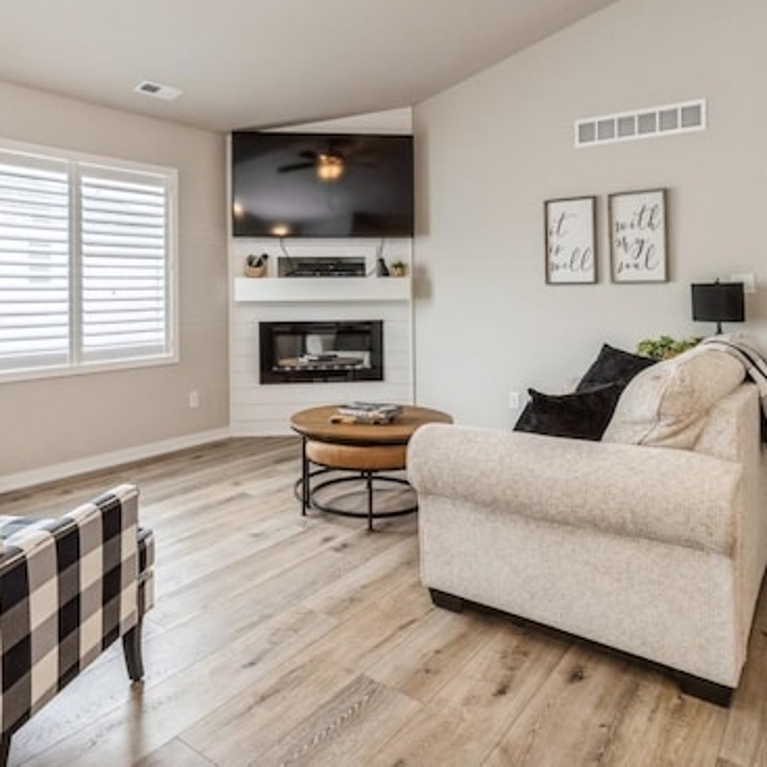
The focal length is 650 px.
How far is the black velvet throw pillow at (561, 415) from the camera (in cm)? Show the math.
Edge pixels: (520, 412), (614, 412)
Real span ~ 31.8 cm
Span in the image = 614 - 520 = 94 px
Depth = focal length * real span / span in the image = 650 * 31.8 / 94 = 219.9 cm
